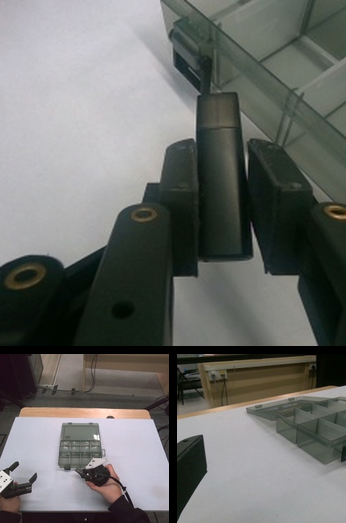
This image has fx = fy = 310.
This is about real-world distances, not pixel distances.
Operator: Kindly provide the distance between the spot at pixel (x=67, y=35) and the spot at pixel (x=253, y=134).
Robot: 5.2 inches.
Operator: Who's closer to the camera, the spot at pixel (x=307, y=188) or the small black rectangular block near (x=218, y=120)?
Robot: The spot at pixel (x=307, y=188).
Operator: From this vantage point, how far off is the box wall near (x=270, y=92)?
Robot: 4.7 inches.
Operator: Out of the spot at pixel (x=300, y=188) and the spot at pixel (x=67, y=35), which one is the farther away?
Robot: The spot at pixel (x=67, y=35).
